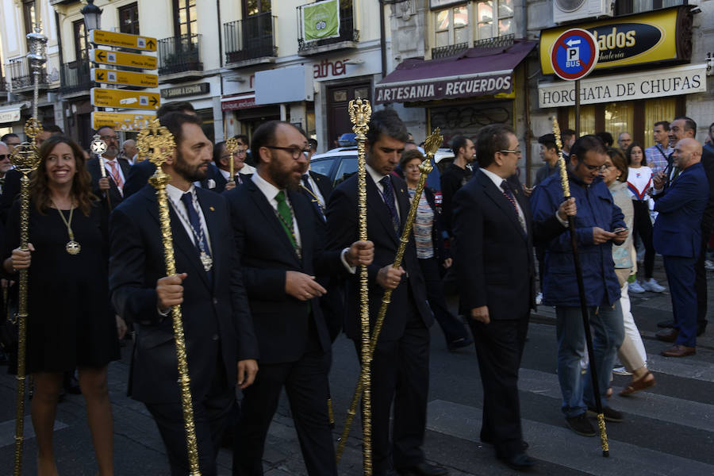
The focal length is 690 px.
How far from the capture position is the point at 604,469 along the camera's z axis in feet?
13.2

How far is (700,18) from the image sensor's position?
1292 cm

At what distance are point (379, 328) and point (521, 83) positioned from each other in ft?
42.8

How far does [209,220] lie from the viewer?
9.87 feet

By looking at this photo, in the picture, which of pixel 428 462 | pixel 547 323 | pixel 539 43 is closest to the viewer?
pixel 428 462

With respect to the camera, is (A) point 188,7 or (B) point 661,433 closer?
(B) point 661,433

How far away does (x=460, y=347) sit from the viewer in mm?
6688

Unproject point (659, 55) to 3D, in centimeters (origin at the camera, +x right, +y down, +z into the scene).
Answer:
(570, -343, 1305)

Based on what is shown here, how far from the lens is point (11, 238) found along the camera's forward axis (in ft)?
13.4

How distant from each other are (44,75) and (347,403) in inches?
1129

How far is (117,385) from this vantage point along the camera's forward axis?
588cm

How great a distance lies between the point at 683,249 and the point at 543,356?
1589 millimetres

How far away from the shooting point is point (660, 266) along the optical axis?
10.8 meters

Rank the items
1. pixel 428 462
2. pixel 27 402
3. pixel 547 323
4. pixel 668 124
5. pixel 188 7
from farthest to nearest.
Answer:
pixel 188 7 → pixel 668 124 → pixel 547 323 → pixel 27 402 → pixel 428 462

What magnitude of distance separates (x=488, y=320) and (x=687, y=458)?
1487mm

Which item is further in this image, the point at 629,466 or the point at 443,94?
the point at 443,94

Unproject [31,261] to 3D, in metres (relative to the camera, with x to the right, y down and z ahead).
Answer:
(-1.89, 0.14, 4.02)

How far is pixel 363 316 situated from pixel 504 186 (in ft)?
4.35

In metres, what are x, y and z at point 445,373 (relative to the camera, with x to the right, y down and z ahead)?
(0.76, 1.17, 5.97)

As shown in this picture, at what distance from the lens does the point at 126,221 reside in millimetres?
2805

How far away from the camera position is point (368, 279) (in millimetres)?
3738

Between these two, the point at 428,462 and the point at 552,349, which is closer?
the point at 428,462

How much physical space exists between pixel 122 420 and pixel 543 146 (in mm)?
6065
